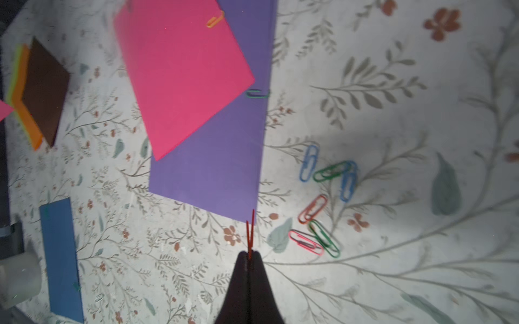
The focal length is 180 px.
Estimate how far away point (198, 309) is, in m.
0.198
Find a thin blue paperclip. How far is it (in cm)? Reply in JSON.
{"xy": [309, 158], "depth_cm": 14.3}
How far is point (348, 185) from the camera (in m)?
0.131
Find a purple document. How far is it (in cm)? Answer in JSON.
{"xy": [208, 173], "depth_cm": 18.9}
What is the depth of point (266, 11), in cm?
15.6
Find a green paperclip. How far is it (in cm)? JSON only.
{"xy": [328, 172], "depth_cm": 13.7}
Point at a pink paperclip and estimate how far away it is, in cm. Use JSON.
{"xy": [307, 214], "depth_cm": 14.4}
